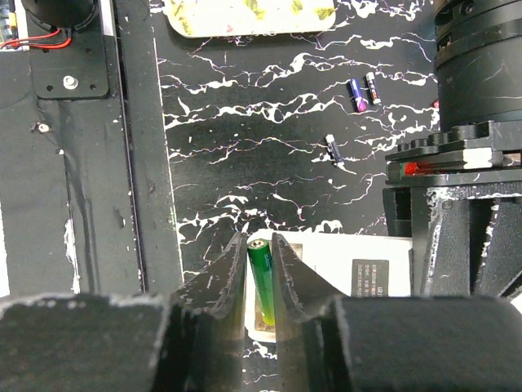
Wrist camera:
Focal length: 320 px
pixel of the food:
No food in view.
